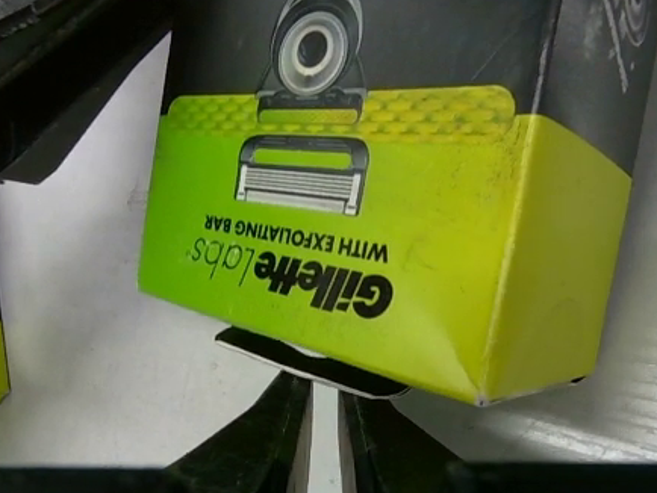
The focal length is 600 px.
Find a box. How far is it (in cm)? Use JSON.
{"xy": [397, 141], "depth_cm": 11.2}
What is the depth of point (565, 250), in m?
0.110
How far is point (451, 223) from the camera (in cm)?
10.4
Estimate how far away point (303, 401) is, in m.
0.123
